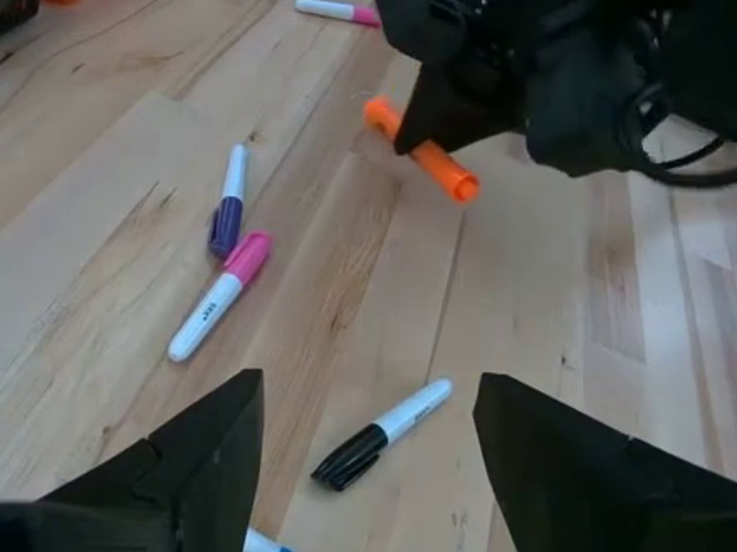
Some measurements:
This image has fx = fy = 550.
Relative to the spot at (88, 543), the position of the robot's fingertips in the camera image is higher.
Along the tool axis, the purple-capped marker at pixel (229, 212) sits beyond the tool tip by 19.3 centimetres.
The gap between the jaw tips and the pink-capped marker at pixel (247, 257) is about 17.7 centimetres.
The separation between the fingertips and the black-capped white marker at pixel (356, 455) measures 13.0 centimetres.
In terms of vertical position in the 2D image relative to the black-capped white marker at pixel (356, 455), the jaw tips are further up.
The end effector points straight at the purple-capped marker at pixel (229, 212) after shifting 6.2 centimetres to the left and 0.1 centimetres up.
